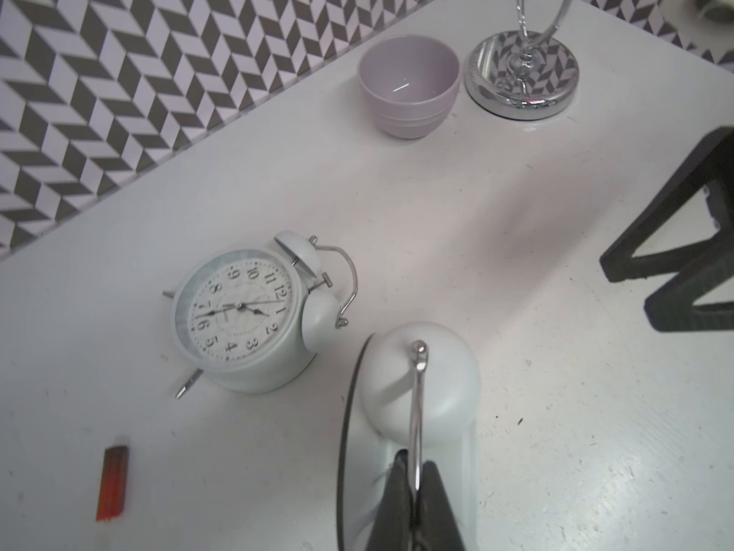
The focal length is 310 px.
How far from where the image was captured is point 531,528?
0.693 ft

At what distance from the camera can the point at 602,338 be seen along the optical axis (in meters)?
0.26

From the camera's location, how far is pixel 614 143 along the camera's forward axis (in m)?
0.35

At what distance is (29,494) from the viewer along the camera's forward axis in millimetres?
255

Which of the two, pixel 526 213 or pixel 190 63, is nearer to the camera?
pixel 526 213

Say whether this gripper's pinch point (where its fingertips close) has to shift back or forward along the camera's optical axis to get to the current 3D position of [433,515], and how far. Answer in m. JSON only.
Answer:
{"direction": "back", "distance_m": 0.027}

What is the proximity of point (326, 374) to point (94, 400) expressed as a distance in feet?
0.67

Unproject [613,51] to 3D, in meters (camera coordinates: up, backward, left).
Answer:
(0.290, -0.413, -0.341)

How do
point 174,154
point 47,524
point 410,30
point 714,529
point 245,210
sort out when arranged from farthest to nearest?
point 410,30 > point 174,154 > point 245,210 > point 47,524 > point 714,529

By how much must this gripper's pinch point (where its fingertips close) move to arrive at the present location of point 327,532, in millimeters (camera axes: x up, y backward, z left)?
(-123, -129, 35)

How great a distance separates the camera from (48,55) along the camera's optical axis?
32.7 cm

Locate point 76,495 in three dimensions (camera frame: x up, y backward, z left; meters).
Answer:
(-0.161, -0.251, 0.226)

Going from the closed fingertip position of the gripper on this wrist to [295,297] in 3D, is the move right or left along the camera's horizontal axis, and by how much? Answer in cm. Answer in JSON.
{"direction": "left", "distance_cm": 6.1}

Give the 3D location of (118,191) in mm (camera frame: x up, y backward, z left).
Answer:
(91, -388, 292)

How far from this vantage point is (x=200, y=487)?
243 millimetres

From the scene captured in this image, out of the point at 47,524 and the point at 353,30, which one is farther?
the point at 353,30

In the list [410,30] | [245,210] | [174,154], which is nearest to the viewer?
[245,210]

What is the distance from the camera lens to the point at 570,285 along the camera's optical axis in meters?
0.28

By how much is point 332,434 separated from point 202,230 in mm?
247

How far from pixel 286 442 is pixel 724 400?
0.36 m

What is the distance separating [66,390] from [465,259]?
38.1 cm

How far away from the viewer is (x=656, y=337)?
25.6cm

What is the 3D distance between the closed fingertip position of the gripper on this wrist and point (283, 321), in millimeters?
163

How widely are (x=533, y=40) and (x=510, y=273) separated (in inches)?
11.91

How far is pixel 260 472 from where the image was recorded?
0.24 metres

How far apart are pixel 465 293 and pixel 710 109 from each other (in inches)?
15.98

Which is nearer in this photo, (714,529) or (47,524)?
(714,529)
